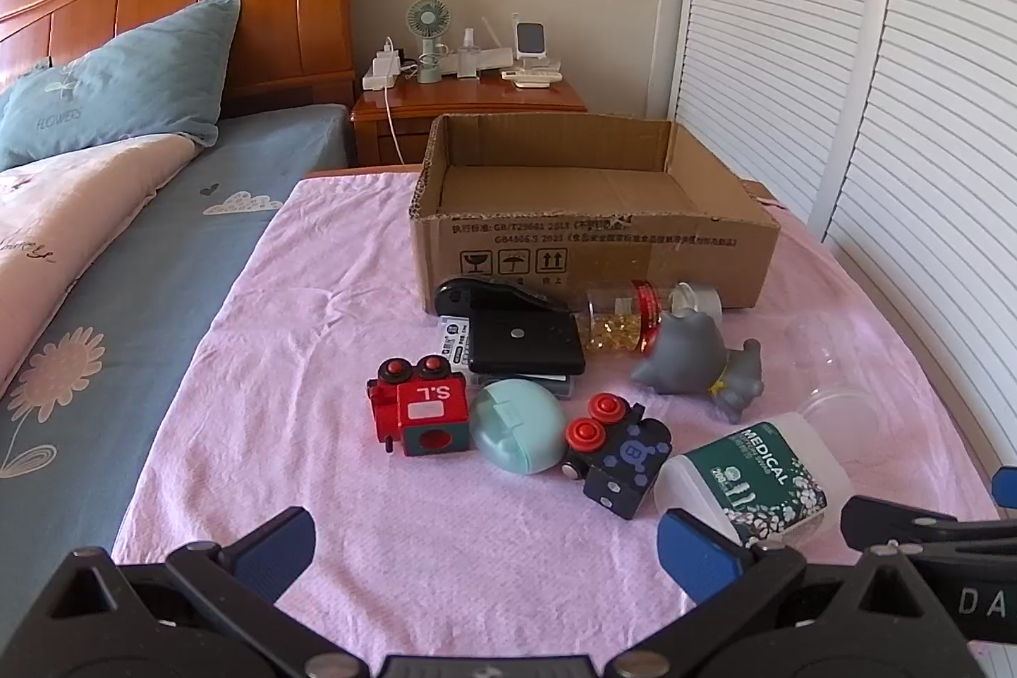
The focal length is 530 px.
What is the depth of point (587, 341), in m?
0.320
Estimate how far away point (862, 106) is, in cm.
51.5
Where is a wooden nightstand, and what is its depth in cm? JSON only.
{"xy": [416, 103], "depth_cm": 93.9}
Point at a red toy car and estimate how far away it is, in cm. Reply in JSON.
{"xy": [420, 408], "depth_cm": 26.6}
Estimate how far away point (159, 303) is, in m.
0.521
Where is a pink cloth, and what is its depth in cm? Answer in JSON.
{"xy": [448, 555], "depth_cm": 23.8}
